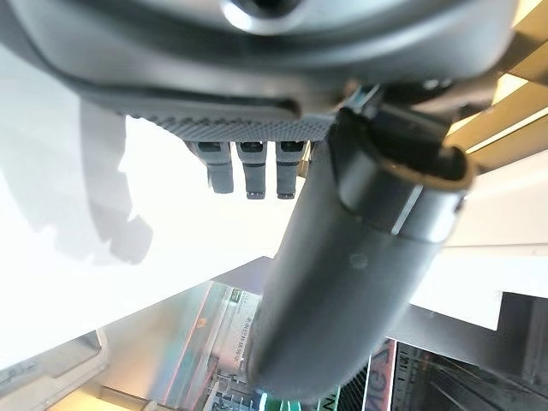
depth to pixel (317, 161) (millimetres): 62
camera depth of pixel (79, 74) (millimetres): 48
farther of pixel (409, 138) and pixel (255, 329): pixel (255, 329)
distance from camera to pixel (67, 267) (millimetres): 105
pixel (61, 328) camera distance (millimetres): 113
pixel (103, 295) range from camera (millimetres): 135
